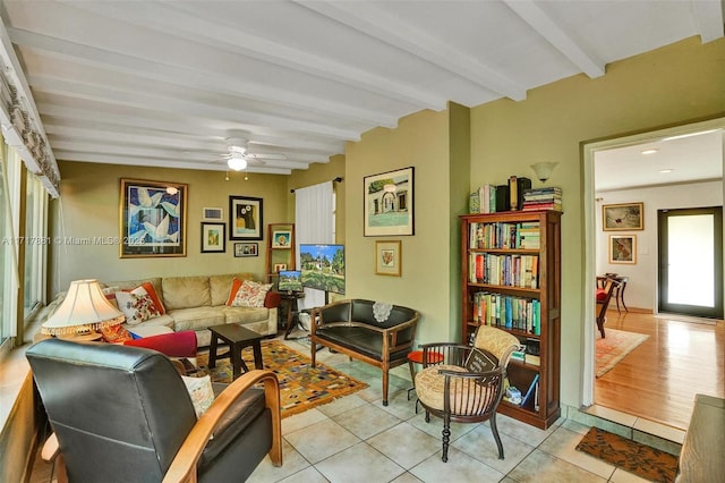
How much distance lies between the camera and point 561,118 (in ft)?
9.48

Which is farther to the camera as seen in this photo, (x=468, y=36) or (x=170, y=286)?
(x=170, y=286)

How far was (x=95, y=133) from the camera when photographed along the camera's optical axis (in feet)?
12.0

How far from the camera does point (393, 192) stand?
3883mm

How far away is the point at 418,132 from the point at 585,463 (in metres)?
2.98

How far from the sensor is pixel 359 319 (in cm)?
411

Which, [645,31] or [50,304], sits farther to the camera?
[50,304]

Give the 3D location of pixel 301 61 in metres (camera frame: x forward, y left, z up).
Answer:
(2.36, 0.40, 1.19)

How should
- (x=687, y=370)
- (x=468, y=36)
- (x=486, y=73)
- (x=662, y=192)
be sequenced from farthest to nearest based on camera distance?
1. (x=662, y=192)
2. (x=687, y=370)
3. (x=486, y=73)
4. (x=468, y=36)

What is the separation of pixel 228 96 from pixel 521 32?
7.56 feet

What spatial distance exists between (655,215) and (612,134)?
5616 mm

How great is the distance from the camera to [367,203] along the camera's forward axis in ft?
13.9

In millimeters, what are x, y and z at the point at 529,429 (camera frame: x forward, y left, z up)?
(2727, -1278, -1434)

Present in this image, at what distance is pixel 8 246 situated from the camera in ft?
8.21

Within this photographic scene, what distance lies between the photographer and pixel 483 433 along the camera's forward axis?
2668mm

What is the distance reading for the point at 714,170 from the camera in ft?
18.1

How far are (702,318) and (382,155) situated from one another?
660cm

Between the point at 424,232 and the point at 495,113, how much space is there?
50.6 inches

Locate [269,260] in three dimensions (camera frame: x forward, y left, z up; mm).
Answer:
(6180, 1620, -324)

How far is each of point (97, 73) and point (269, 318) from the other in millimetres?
3581

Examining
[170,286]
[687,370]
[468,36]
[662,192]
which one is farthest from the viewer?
[662,192]

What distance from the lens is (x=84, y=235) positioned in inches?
190

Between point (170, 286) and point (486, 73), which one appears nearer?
point (486, 73)
